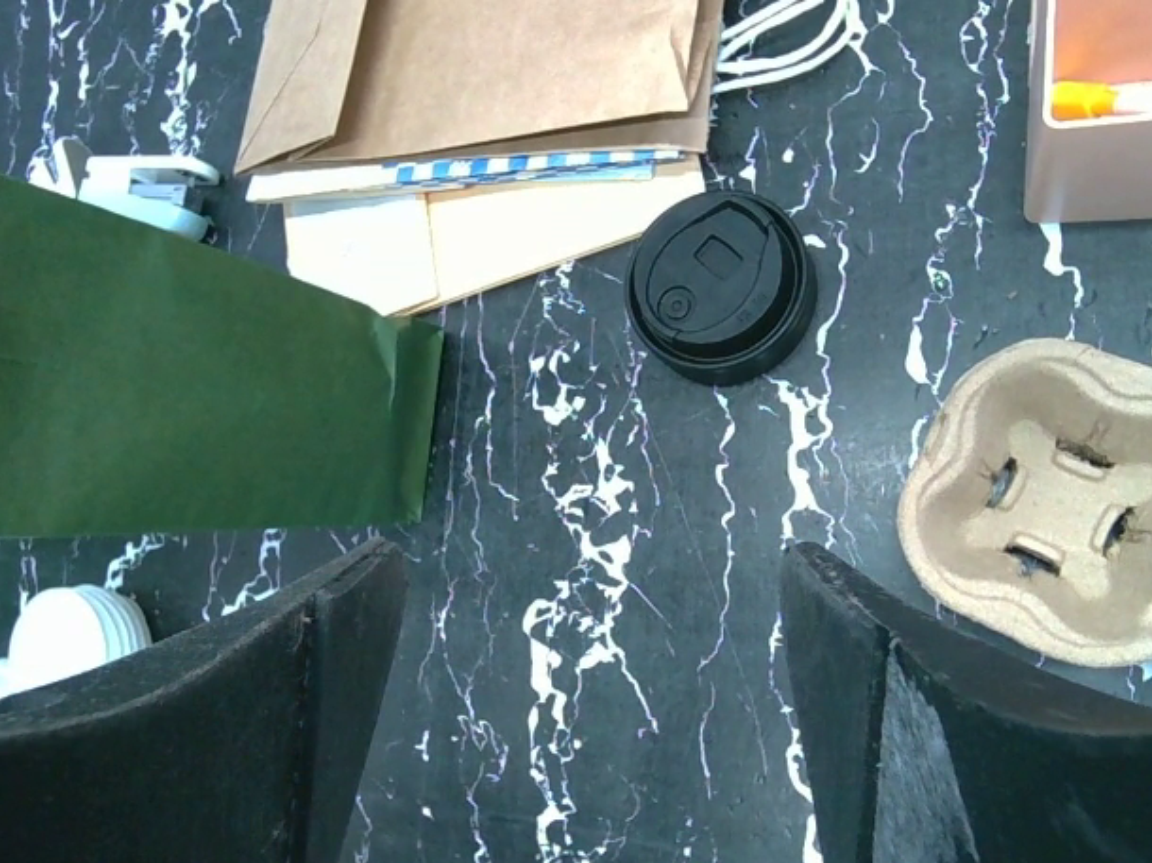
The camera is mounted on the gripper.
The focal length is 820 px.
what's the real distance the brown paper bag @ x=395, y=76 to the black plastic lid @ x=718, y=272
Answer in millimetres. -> 233 millimetres
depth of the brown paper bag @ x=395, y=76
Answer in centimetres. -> 46.0 centimetres
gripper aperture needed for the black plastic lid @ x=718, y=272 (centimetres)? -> 8.5 centimetres
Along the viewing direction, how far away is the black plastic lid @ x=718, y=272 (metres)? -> 0.375 metres
